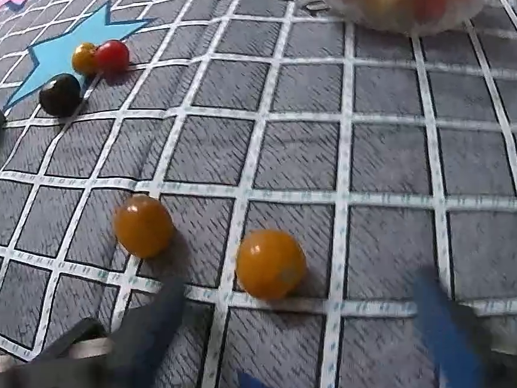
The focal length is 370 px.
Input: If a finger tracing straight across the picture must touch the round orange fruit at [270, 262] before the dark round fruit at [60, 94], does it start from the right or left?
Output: right
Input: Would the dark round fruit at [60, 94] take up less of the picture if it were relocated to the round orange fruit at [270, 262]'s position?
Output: no
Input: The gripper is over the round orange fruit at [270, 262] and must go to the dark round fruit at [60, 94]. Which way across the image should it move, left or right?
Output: left
